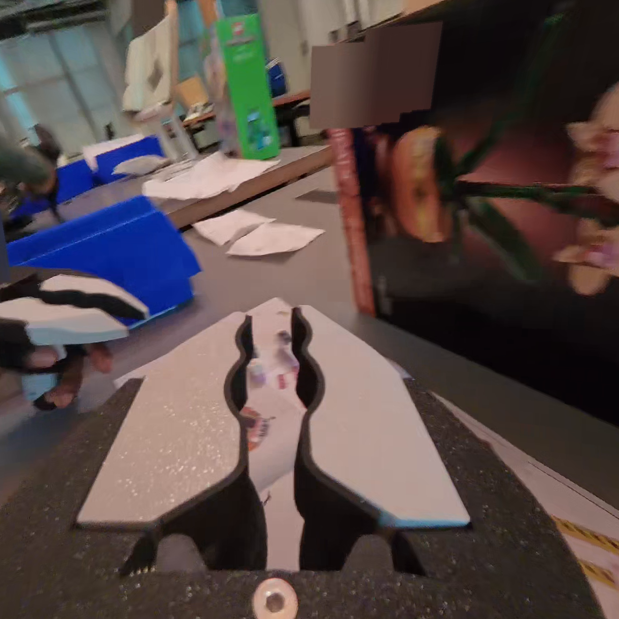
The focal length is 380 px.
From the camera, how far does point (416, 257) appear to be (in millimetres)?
256

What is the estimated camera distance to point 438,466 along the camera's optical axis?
0.236 feet

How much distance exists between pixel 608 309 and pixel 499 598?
16.5cm

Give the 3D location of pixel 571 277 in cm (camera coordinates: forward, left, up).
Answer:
(18.3, -11.6, 1.2)

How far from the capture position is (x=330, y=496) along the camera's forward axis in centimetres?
6.5

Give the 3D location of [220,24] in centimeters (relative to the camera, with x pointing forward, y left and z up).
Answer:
(79.0, 18.4, 55.4)

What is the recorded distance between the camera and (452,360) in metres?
0.264

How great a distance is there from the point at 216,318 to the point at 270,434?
0.634ft

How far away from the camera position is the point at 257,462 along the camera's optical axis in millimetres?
211

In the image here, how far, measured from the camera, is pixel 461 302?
9.52 inches

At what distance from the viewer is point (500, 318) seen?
22.5cm

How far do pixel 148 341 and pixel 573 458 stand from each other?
35.6cm

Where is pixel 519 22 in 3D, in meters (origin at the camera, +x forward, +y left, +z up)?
(0.159, -0.076, 0.104)

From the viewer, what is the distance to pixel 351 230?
301mm

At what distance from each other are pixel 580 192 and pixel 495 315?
0.079 m

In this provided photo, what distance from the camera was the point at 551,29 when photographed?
0.501ft
